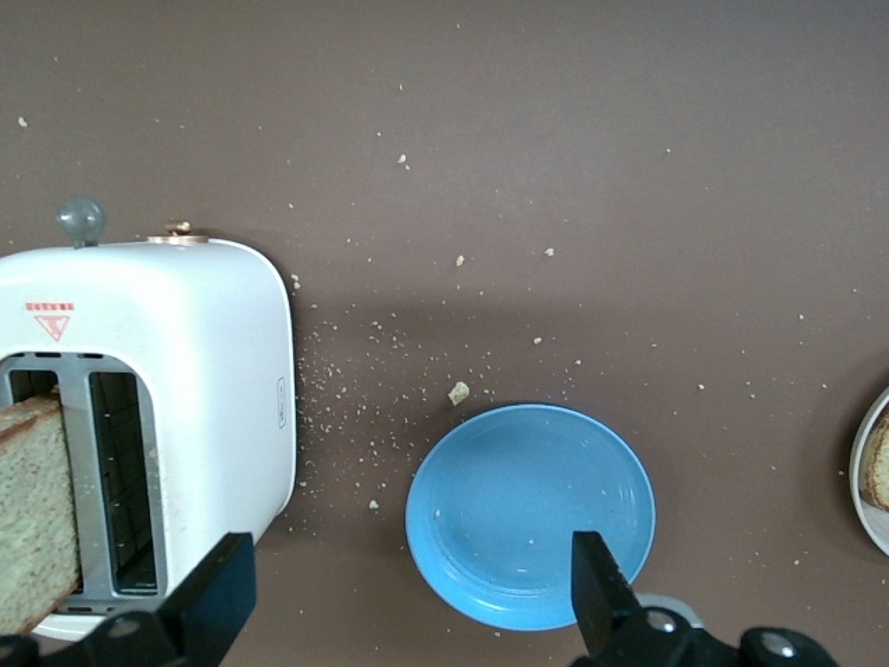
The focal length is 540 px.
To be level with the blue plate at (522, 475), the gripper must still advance 268 mm.
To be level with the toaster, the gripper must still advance 107 mm.
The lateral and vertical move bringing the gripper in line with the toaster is 134 mm to the left and 54 mm up.
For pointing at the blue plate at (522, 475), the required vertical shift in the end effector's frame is down.
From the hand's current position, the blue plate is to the right.
